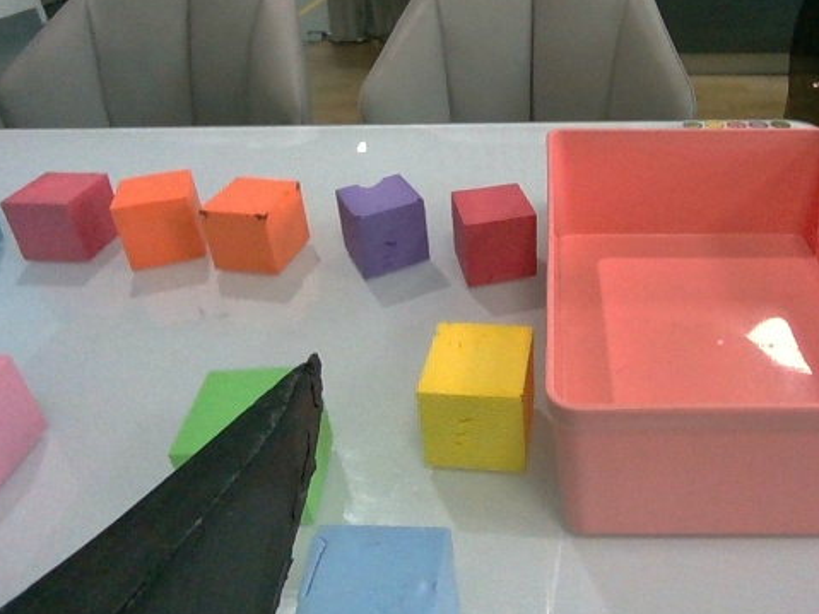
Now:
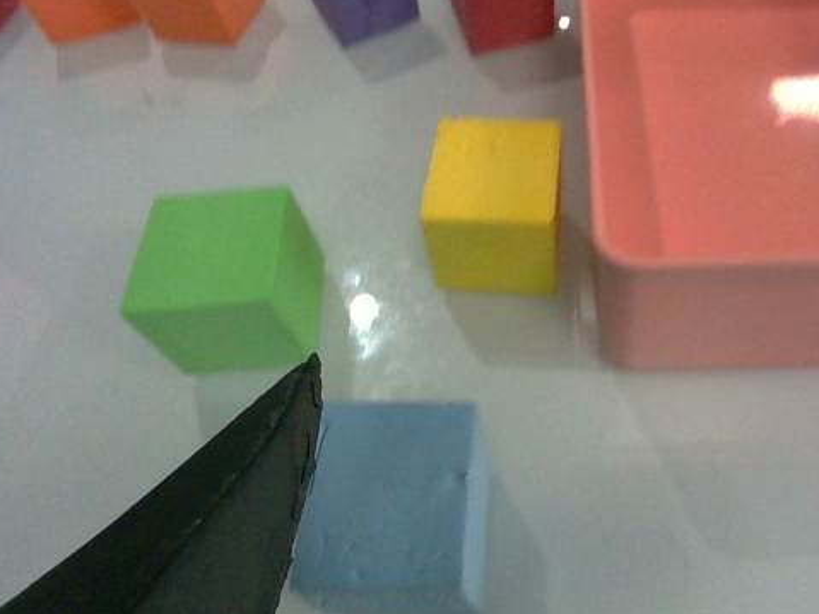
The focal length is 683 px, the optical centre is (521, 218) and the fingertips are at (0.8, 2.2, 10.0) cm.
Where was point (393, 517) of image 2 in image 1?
out of view
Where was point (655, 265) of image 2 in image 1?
[597, 409]
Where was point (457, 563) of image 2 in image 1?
out of view
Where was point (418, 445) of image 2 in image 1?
[399, 559]
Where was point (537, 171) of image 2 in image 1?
[512, 361]
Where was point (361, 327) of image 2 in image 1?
[358, 495]
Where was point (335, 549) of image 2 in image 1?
out of view
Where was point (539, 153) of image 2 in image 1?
[515, 348]
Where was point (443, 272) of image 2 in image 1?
[431, 449]
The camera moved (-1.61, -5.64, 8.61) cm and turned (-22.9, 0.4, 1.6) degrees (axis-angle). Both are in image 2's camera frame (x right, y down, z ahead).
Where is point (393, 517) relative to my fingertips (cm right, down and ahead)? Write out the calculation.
In image 1: out of view, so can't triangulate
Depth ≈ 22.4 cm
Right of the camera = (x − centre x) × depth ÷ focal length = (393 − 521) × 22.4 ÷ 683 = -4.2 cm
Down from the camera = (y − centre y) × depth ÷ focal length = (517 − 218) × 22.4 ÷ 683 = 9.8 cm
From the fingertips = (right, down, depth) − fingertips = (-4.2, 9.8, 22.4) − (0.8, 2.2, 10.0) = (-5.0, 7.6, 12.4) cm
Would the fingertips close on that exact spot? no
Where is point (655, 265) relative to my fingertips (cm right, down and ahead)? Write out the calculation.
In image 1: (597, 409)
Lens distortion: small
Corrected for the turn = (597, 409) rotated by (22.9, -0.4, -1.6) degrees = (591, 129)
Disparity in y = 129 − 265 = -136 px
Pixels from centre = 129 − 218 = -89 px
Depth = (focal length × move down − pixels from centre × move ahead) ÷ disparity = (683 × (-5.64) − (-89) × 8.61) ÷ (-136) = (-3852.12 − (-766.29)) ÷ (-136) = -3085.83 ÷ (-136) = 22.7 cm
Right of the camera = (x − centre x) × depth ÷ focal length = (655 − 521) × 22.7 ÷ 683 = 4.5 cm
Down from the camera = (y − centre y) × depth ÷ focal length = (265 − 218) × 22.7 ÷ 683 = 1.6 cm
From the fingertips = (right, down, depth) − fingertips = (4.5, 1.6, 22.7) − (0.8, 2.2, 10.0) = (3.7, -0.6, 12.7) cm
Would the fingertips close on that exact spot? no
